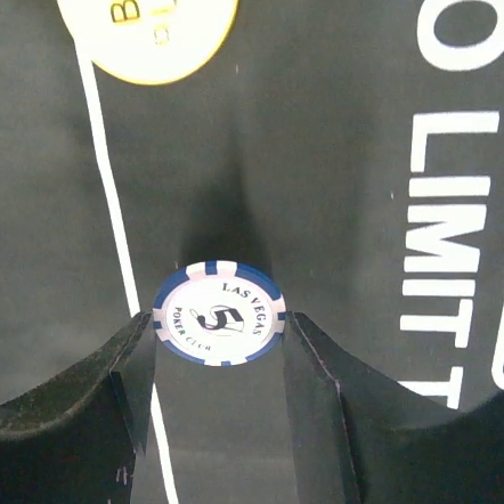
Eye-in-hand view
How wide is the white-blue chip, for grasping purposes? I need it in cm. No need to be exact.
4 cm
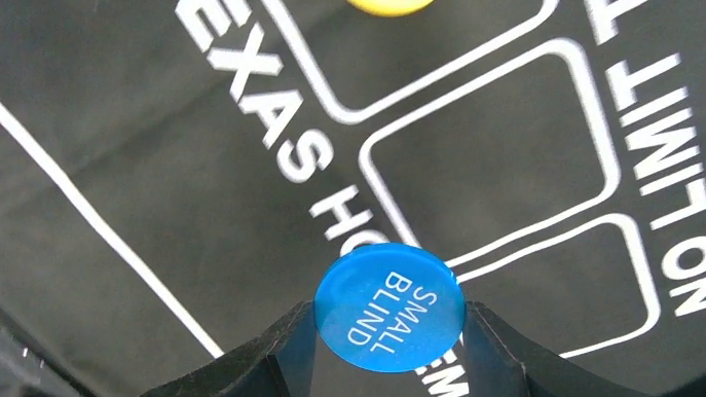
How wide is the blue button disc, for grasping purposes? I need it in cm. No need to be exact.
5 cm
